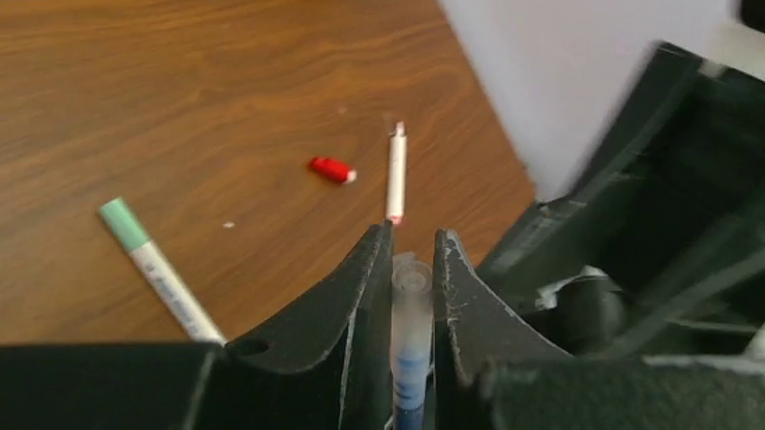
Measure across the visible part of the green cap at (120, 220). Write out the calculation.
Real size: about 2.9 cm
Edges: (108, 203), (138, 245)
Apparent size = sqrt((138 - 108)^2 + (245 - 203)^2) = 52 px
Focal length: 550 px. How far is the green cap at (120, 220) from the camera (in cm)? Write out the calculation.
Depth = focal length * real size / apparent size = 550 * 2.9 / 52 = 30.7 cm
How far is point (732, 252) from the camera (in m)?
0.169
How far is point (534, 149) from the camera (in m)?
0.777
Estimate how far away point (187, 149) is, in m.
0.363
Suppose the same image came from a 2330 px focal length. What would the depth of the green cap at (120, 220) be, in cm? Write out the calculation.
Depth = focal length * real size / apparent size = 2330 * 2.9 / 52 = 129.9 cm
